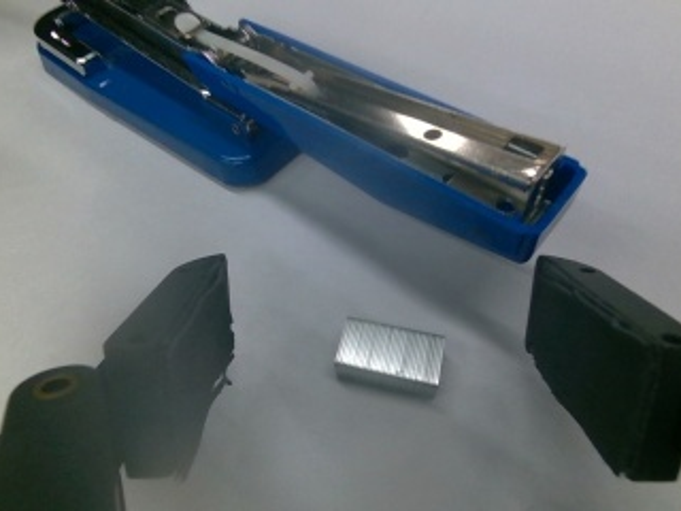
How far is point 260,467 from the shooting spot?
0.101 metres

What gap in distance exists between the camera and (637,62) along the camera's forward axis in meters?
0.172

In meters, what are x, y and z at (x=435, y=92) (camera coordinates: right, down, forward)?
(0.035, -0.060, 0.169)

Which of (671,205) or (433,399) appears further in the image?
(671,205)

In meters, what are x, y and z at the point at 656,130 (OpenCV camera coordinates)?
(0.104, -0.041, 0.151)

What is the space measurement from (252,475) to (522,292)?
0.080 meters

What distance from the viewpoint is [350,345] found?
0.110 metres

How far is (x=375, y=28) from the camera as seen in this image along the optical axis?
196mm

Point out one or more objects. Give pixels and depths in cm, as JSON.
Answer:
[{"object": "white desk", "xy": [15, 192], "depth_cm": 15.4}]

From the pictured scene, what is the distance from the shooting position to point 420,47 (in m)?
0.186

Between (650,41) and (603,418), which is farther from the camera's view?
(650,41)

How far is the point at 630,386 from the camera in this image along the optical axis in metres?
0.065

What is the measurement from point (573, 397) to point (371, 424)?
4.4 centimetres

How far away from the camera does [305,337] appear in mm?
118

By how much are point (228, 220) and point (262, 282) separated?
0.084ft

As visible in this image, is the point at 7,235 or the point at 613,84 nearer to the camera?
the point at 7,235

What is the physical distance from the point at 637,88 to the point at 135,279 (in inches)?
7.08

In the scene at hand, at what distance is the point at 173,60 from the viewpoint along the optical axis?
0.151m
